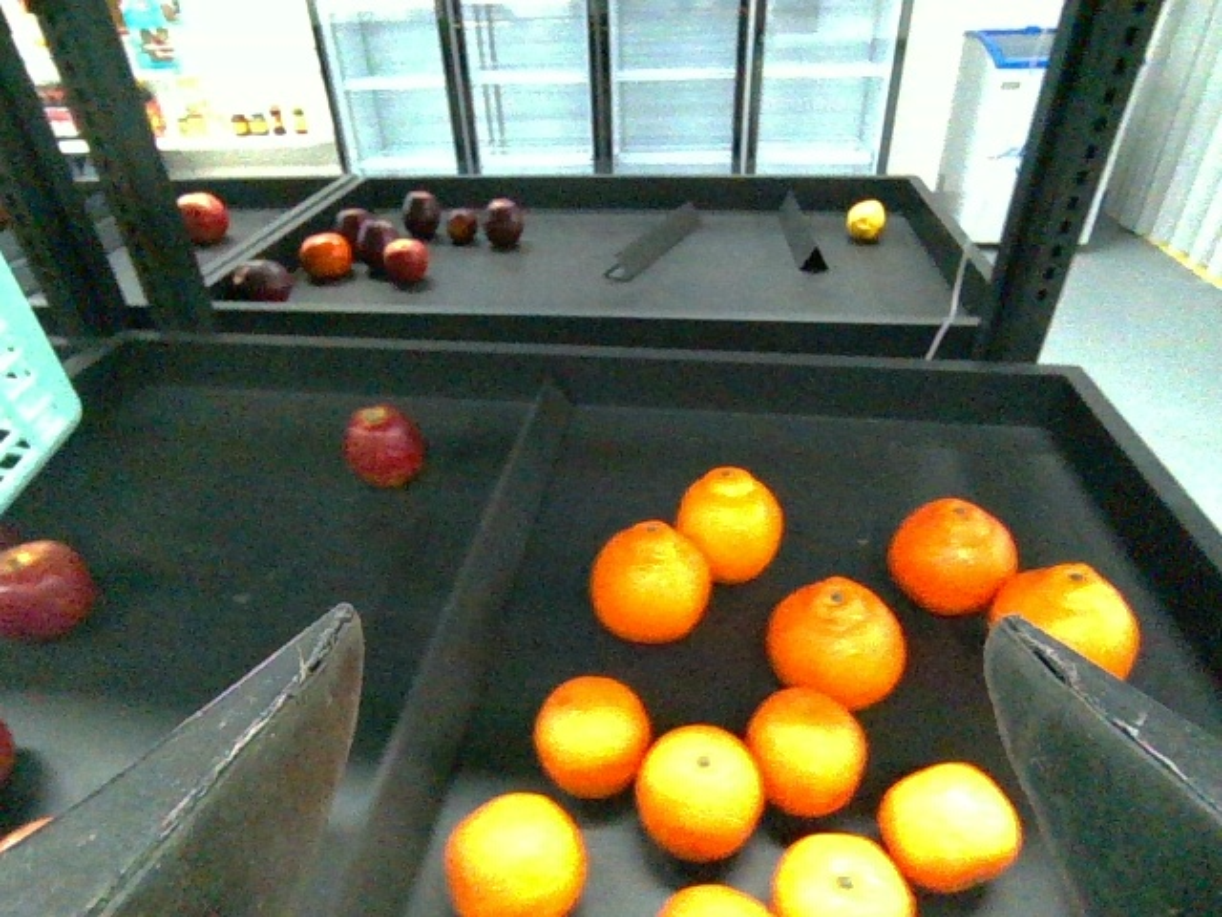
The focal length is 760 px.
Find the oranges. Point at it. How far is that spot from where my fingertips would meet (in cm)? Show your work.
Where the fingertips would meet: pixel (671, 638), depth ≈ 10.0 cm
Oranges: pixel (835, 640), depth ≈ 51.8 cm
Ahead = object depth - fingertip depth = 51.8 - 10.0 = 41.8 cm
Right of the fingertips ≈ 14.5 cm
Down from the fingertips ≈ 9.6 cm
Distance = √(ahead² + right² + down²) = √(41.8² + 14.5² + 9.6²) = 45.3 cm
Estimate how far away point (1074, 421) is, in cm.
81.0
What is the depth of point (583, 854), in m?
0.431
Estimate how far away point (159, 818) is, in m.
0.064
